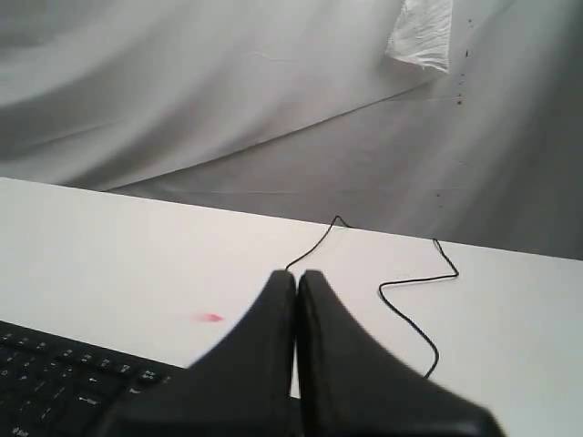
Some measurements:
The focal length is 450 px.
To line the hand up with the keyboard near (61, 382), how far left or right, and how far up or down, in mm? left 181 and down 187
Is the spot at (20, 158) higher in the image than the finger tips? yes
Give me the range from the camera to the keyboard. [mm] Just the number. 359
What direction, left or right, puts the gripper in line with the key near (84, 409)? left
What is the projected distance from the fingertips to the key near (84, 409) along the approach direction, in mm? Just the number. 161
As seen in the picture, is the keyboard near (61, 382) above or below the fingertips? below
